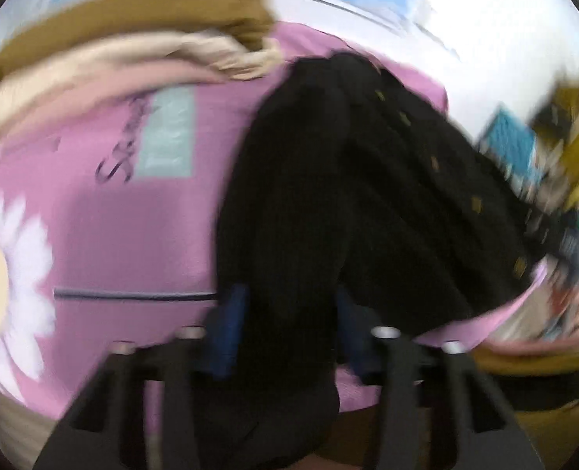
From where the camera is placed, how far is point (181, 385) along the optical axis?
0.054 metres

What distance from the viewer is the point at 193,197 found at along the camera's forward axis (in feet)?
0.556

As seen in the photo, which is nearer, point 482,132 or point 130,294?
point 130,294

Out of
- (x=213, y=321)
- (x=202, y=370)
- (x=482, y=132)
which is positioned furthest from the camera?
(x=482, y=132)

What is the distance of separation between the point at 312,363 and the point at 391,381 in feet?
0.187

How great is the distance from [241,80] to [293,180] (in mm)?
221

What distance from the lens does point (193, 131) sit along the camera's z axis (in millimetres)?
205

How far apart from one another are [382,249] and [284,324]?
0.086 m

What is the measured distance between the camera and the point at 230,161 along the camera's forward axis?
7.78 inches

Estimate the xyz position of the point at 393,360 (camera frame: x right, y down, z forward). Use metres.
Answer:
(0.033, 0.040, 0.063)

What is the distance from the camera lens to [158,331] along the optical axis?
4.59 inches

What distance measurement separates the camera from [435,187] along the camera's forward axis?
8.15 inches

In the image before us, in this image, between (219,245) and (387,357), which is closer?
(387,357)

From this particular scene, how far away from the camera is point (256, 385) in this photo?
0.321 ft

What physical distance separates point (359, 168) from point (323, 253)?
100 millimetres

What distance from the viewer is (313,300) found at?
0.390 feet

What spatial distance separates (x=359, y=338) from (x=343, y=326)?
0.042 feet

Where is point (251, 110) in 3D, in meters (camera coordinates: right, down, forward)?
(-0.043, -0.141, 0.245)

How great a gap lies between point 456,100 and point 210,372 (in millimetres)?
901

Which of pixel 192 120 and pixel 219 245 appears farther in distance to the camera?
pixel 192 120

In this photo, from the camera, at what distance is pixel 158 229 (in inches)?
5.84

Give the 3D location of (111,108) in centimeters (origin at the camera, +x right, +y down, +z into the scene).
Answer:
(-19.8, -13.9, 18.4)

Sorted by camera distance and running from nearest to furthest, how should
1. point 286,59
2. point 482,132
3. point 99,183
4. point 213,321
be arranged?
point 213,321 → point 99,183 → point 286,59 → point 482,132
